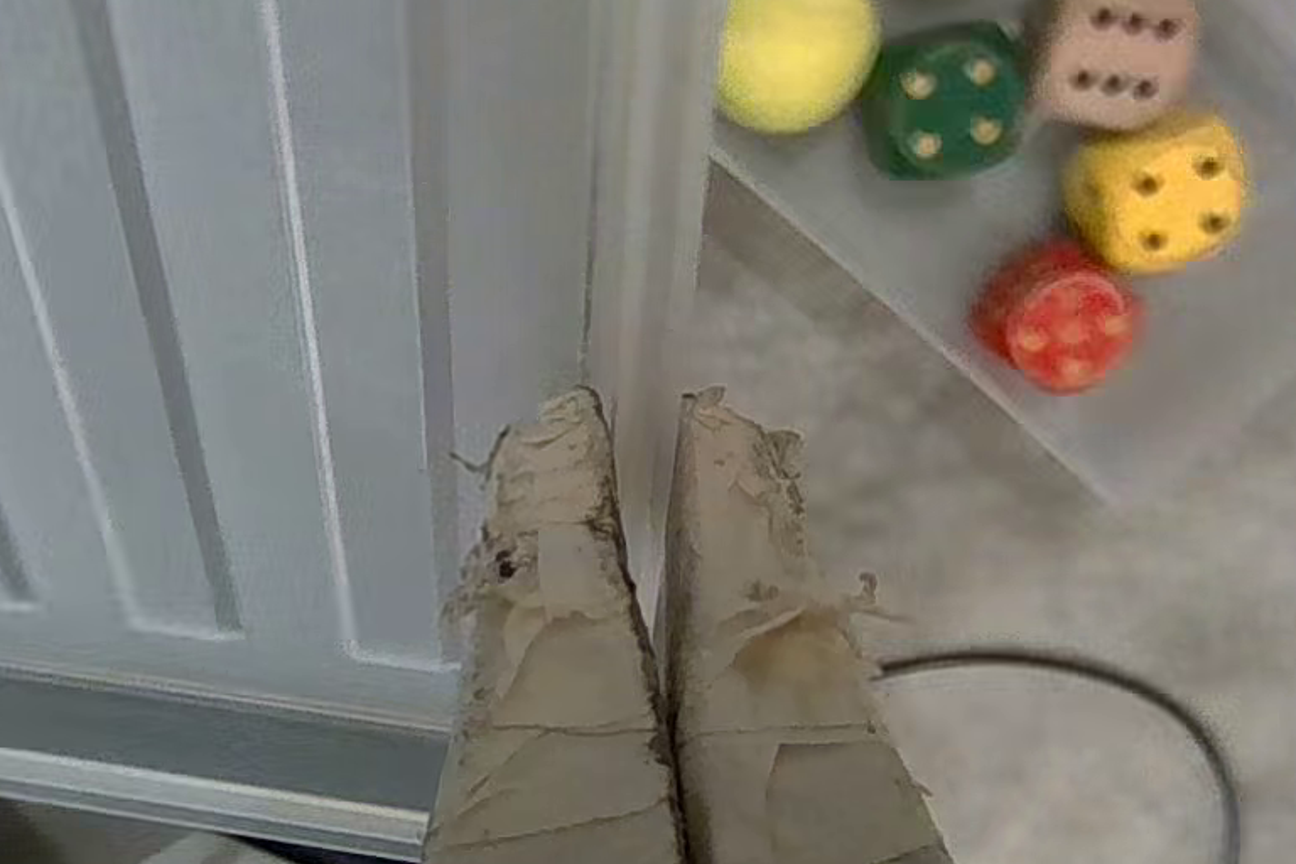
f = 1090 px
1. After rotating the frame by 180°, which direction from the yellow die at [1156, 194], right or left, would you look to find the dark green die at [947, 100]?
right
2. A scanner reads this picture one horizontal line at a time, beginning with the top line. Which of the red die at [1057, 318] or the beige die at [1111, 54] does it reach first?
the beige die
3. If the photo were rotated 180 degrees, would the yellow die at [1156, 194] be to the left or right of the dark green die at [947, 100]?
left
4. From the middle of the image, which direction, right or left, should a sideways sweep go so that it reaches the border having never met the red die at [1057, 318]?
left
